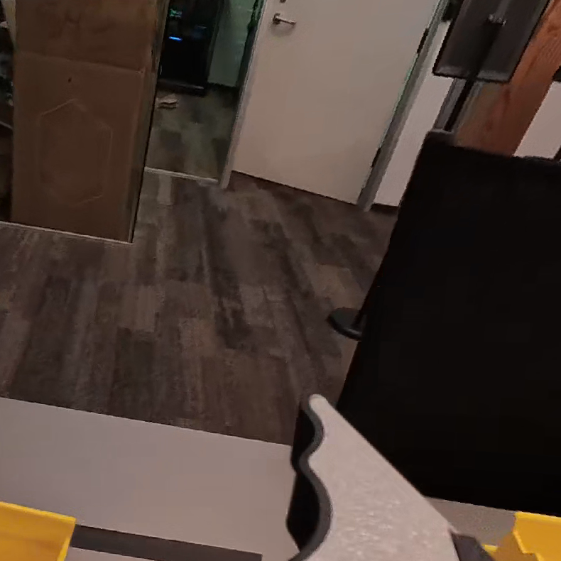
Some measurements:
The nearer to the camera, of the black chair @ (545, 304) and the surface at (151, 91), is the black chair @ (545, 304).
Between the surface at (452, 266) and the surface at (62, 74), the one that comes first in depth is the surface at (452, 266).
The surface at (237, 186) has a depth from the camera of 4.16 m.
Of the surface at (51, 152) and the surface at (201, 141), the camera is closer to the surface at (51, 152).
